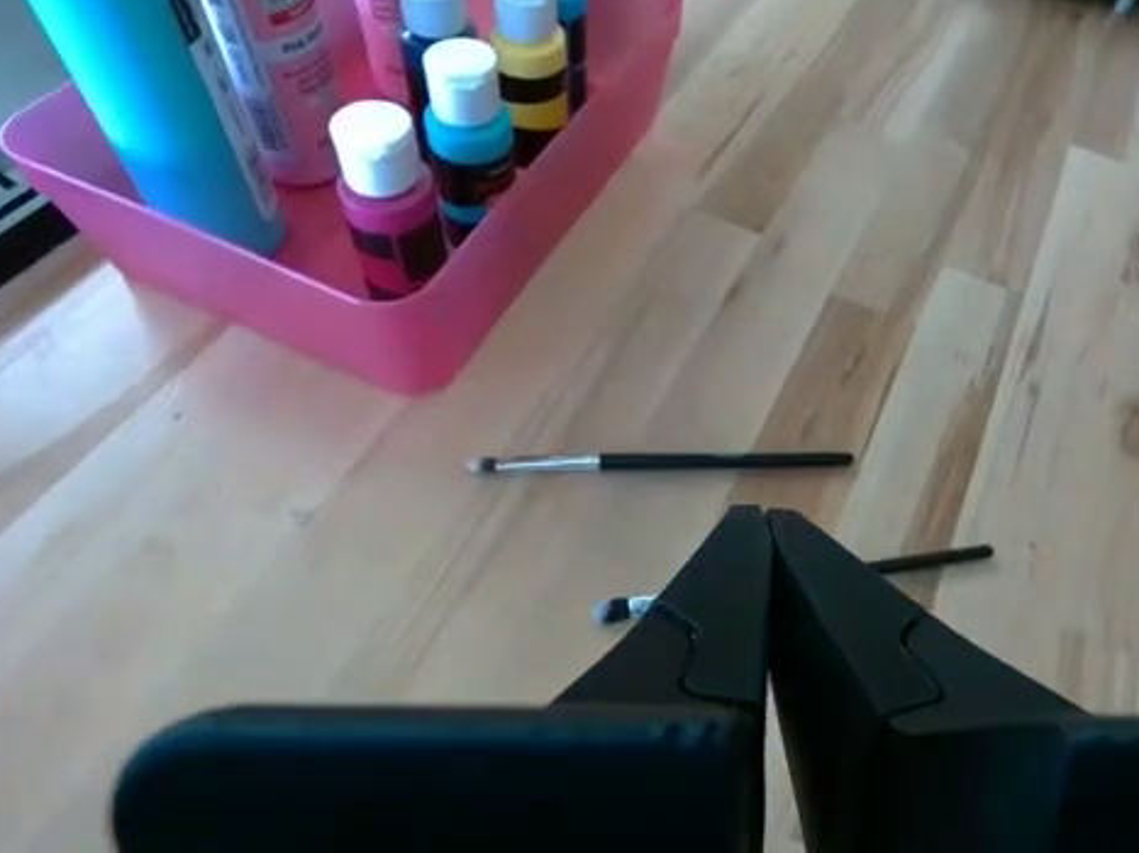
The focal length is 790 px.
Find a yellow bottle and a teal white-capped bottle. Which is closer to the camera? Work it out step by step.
Yellow bottle: at (530, 37), depth ≈ 33.8 cm
Teal white-capped bottle: at (125, 23), depth ≈ 25.7 cm
Comparison: 25.7 < 33.8
Closer to the camera: teal white-capped bottle
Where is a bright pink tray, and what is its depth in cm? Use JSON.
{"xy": [401, 342], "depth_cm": 28.7}
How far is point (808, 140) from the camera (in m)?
0.45
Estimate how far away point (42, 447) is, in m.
0.29
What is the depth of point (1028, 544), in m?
0.31
